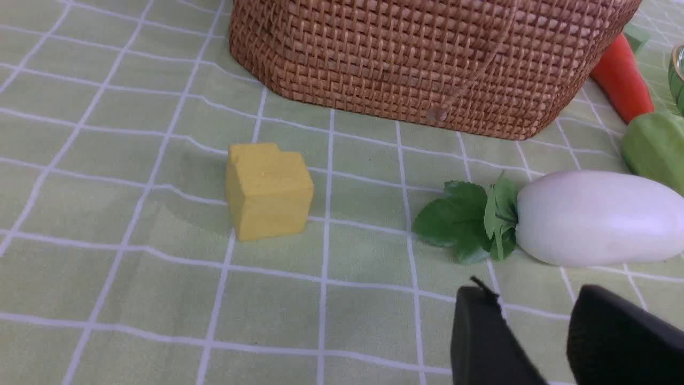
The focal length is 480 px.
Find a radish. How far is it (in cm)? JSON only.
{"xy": [601, 217], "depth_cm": 25.0}
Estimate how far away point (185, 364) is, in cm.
19.0
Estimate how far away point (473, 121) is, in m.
0.335
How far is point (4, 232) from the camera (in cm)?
20.4
